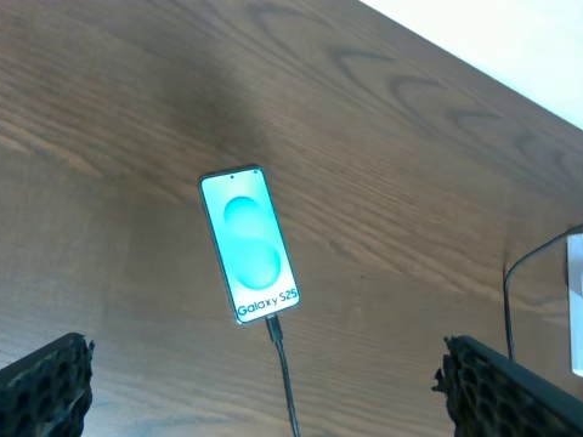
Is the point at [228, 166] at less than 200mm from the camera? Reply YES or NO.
NO
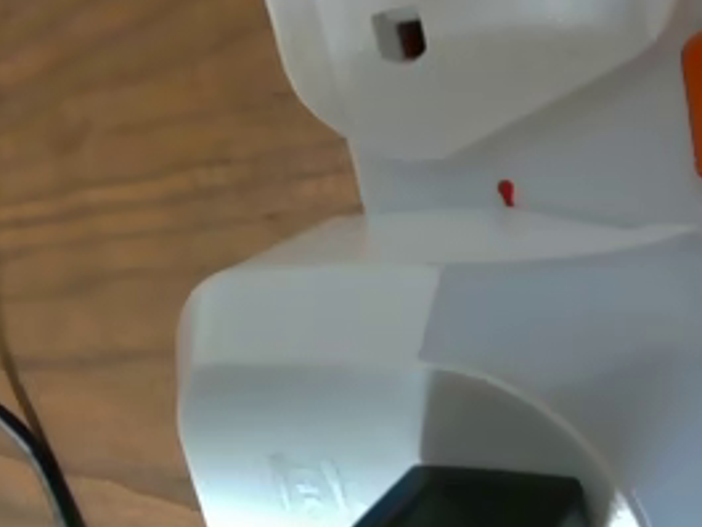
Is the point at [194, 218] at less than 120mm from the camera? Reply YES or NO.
NO
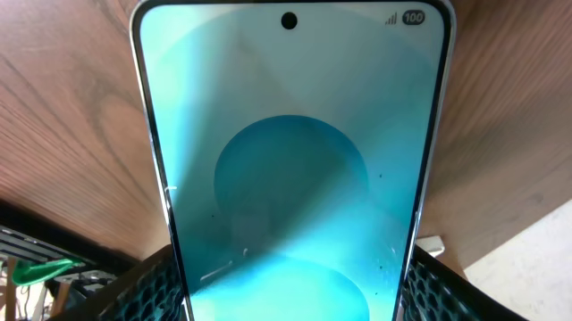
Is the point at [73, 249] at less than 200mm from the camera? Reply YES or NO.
NO
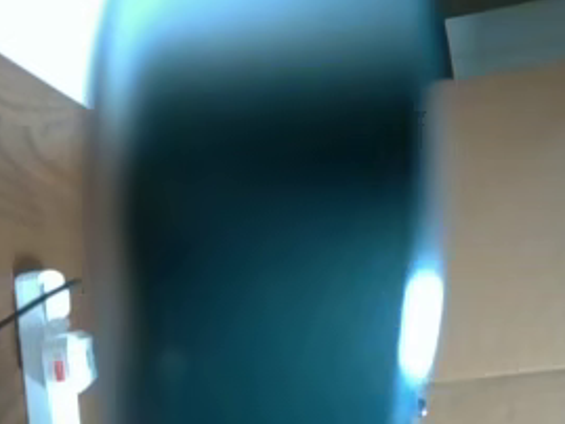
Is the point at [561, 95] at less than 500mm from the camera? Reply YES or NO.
NO
